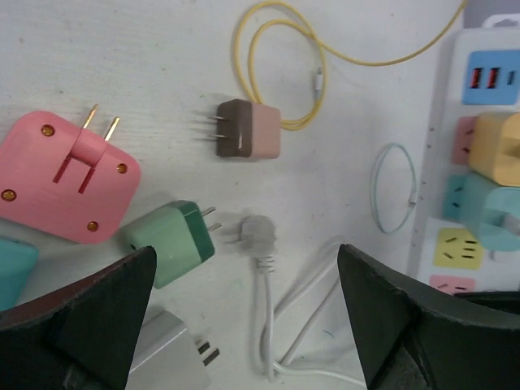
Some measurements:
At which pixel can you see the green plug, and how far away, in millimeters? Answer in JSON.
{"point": [165, 244], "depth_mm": 188}

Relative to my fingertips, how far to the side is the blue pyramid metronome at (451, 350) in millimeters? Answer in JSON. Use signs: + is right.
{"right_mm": null}

